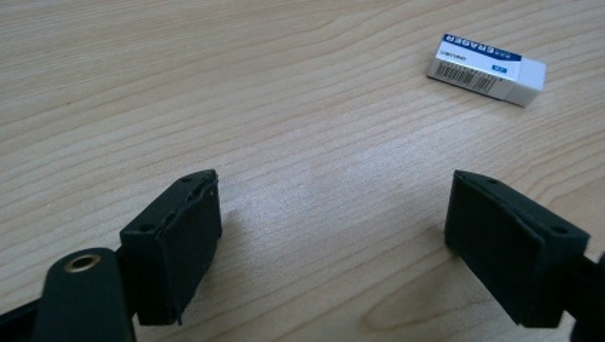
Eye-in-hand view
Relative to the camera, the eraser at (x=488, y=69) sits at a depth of 12.5 cm.
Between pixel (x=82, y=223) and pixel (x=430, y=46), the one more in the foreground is pixel (x=82, y=223).
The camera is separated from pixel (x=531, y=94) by 12.3 cm.
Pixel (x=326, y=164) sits 11.7 cm from the camera.
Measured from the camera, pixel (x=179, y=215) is 6.8 cm away.
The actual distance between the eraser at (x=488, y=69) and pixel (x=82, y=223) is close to 16.4 cm.
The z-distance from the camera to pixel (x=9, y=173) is 11.6 cm.
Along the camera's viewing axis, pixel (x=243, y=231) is 10.5 cm out.
